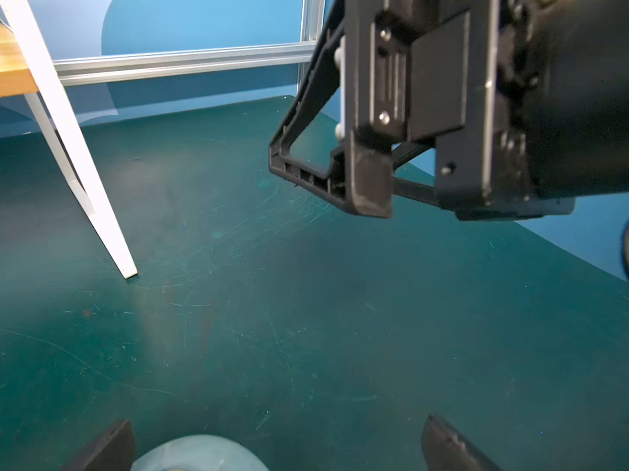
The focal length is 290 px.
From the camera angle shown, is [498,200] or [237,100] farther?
[237,100]

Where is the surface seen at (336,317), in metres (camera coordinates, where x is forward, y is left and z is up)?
(0.251, -0.017, -0.067)

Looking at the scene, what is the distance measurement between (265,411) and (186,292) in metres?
0.119

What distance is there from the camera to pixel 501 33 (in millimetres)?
82

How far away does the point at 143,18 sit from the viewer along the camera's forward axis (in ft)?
1.558

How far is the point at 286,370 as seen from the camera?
0.690ft

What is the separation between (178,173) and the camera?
38.0 cm

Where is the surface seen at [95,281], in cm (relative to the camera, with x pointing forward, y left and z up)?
(24.0, 20.0, -4.0)

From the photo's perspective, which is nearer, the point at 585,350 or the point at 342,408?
the point at 342,408

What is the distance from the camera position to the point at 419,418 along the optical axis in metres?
0.202

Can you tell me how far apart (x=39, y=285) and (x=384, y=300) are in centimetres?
31.1

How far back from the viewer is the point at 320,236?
325 millimetres

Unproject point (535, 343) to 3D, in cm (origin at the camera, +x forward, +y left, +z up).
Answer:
(26.4, -18.3, -8.6)

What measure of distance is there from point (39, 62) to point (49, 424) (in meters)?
0.199

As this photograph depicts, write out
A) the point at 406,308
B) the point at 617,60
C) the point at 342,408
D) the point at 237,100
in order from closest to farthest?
the point at 617,60 < the point at 342,408 < the point at 406,308 < the point at 237,100

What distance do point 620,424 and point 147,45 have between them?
2.363ft

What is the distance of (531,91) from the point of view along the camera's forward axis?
87 millimetres

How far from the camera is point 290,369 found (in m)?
0.212

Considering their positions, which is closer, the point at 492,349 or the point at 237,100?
the point at 492,349

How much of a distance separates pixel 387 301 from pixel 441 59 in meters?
0.217

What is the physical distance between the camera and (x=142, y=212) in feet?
1.032

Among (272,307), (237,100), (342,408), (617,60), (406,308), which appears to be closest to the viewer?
(617,60)

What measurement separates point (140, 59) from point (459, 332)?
1.850ft
